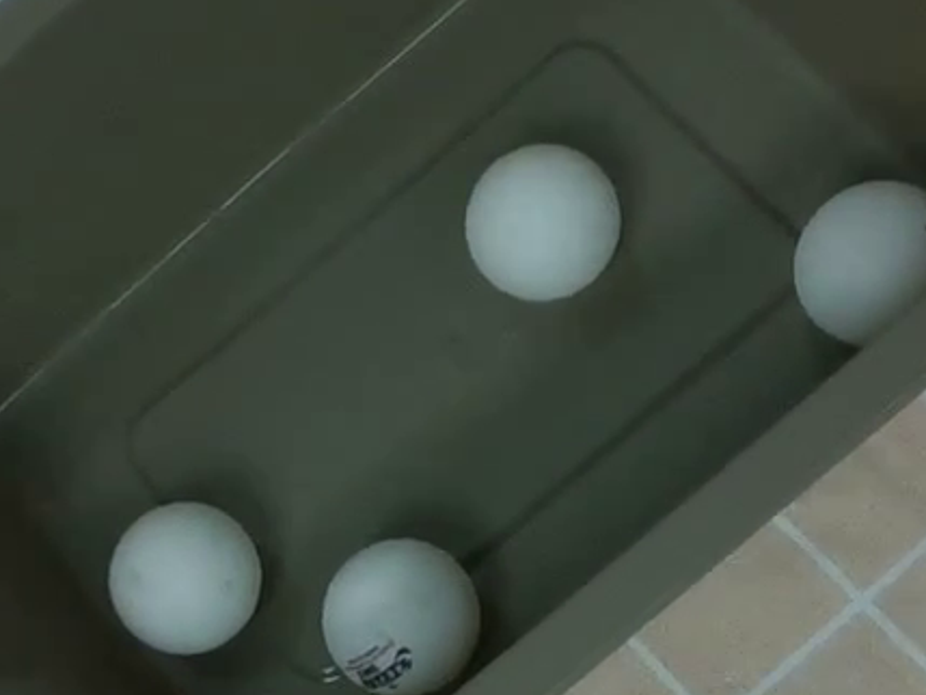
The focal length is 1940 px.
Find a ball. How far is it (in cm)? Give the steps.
Pixel: (545, 195)
Opposite edges: (543, 145), (543, 301)
Size in pixels = 301 - 145 = 156 px
Actual size ≈ 4.0 cm
Distance from the camera = focal length · actual size / size in pixels = 1940 · 4.0 / 156 = 49.7 cm
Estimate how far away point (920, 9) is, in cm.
46.6
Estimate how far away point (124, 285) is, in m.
0.56
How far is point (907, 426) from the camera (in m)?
0.49
